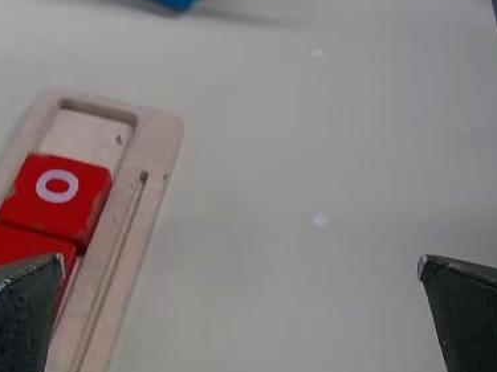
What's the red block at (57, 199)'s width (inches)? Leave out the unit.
1.2
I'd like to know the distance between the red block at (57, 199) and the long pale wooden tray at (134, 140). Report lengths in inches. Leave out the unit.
1.7
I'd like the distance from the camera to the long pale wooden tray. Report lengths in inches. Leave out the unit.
7.9
